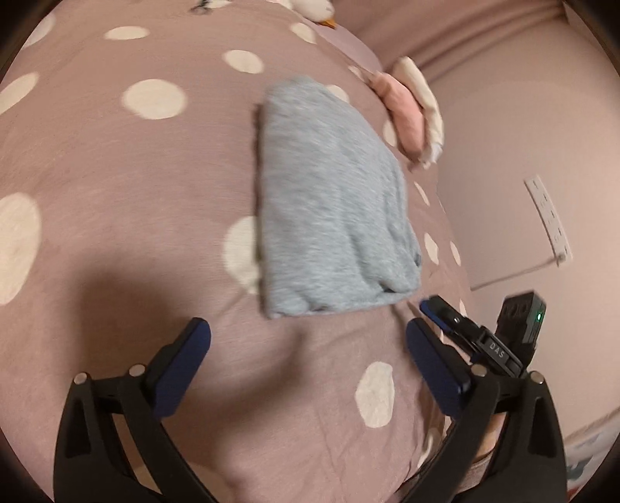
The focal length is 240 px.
What depth does the camera see the spot at pixel (404, 416) at?
21.1 centimetres
Find the distance between the spot at pixel (118, 318) and the spot at pixel (174, 136).
14.6 centimetres
Let me know the depth of the spot at pixel (174, 136).
15.5 centimetres
What's the camera depth reading for the spot at pixel (155, 187)?
13.3 centimetres
I need to know which is nearer the camera, the spot at pixel (174, 183) or the spot at pixel (129, 315).
the spot at pixel (129, 315)
does the spot at pixel (118, 318) sit further than 4 centimetres away from the lens
yep
Tell me how far into the scene the spot at pixel (369, 312) sits, measured from the camera.
23.5 centimetres
